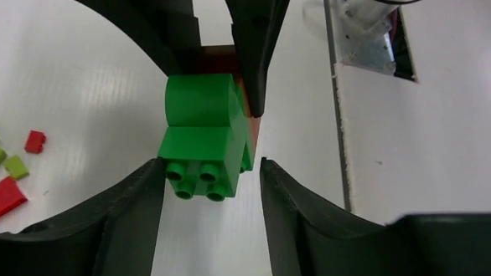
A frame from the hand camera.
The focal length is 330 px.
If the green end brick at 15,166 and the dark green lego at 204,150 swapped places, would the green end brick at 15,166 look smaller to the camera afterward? no
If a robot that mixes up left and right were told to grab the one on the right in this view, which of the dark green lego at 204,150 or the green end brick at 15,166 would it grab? the green end brick
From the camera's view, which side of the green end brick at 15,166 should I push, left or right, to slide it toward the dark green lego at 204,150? left
